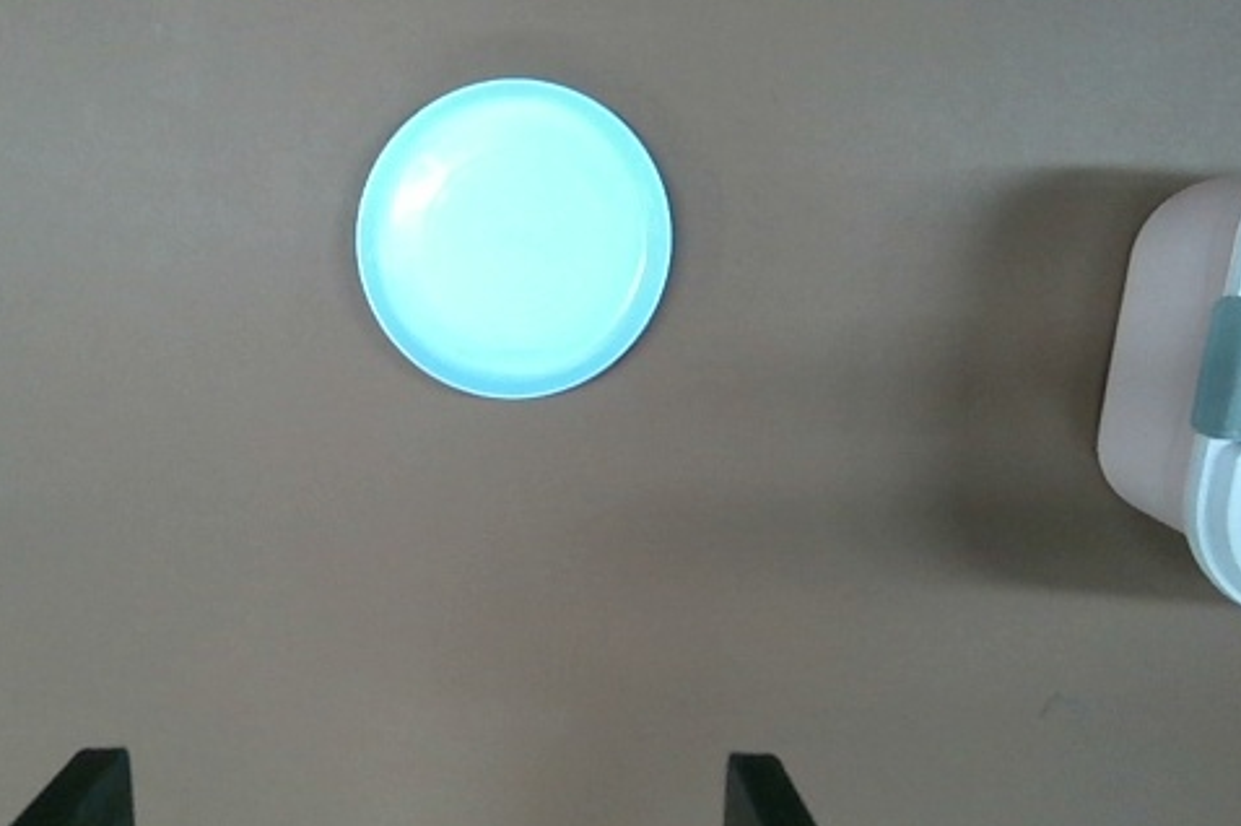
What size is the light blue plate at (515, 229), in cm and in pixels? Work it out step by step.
Real span: about 18.4 cm
Edges: (514, 81), (514, 398)
Span in pixels = 398 - 81 = 317 px
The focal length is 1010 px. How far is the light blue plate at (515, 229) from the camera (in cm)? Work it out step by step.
Distance = focal length * real span / span in pixels = 1010 * 18.4 / 317 = 58.6 cm
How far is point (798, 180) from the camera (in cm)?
59.2
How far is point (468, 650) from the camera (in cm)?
65.4
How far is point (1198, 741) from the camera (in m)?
0.64
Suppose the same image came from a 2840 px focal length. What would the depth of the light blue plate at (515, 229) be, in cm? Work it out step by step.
Distance = focal length * real span / span in pixels = 2840 * 18.4 / 317 = 164.8 cm
